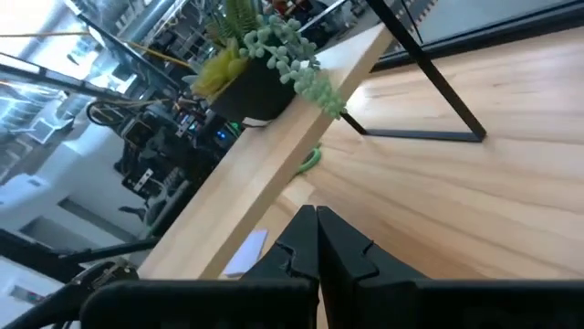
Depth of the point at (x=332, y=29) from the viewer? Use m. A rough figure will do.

5.24

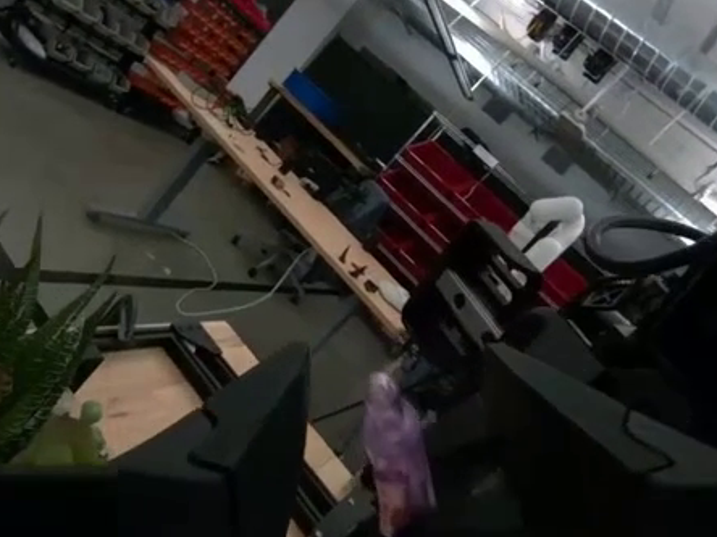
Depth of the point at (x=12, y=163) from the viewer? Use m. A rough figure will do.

2.44

